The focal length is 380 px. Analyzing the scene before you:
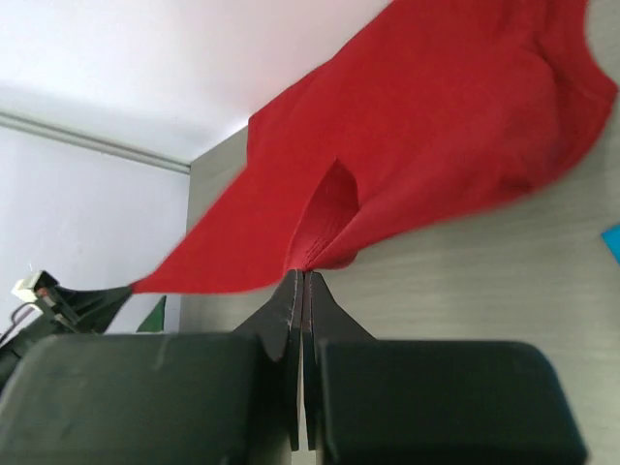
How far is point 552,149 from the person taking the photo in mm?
316

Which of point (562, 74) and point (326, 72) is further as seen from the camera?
point (326, 72)

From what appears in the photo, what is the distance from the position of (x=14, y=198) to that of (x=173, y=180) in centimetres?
34.4

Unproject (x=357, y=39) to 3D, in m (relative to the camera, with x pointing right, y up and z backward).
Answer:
(0.063, 0.260, -0.509)

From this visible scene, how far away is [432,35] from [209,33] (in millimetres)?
321

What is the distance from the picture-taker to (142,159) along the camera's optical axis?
0.939 meters

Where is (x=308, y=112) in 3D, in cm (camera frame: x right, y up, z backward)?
(-0.4, 16.8, -53.4)

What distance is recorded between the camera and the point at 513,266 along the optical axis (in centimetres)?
35.6

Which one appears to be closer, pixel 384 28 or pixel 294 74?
pixel 384 28

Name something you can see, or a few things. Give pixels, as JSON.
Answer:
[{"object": "red cloth", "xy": [436, 136]}]

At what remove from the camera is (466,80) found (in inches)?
14.80

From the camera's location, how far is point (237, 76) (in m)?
0.647

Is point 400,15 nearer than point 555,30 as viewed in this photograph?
No

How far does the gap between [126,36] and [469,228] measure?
54.8 cm

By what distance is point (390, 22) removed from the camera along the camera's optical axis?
18.14 inches

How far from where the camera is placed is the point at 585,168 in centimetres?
32.4

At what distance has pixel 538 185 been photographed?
13.36 inches

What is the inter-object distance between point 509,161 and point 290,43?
1.270 ft
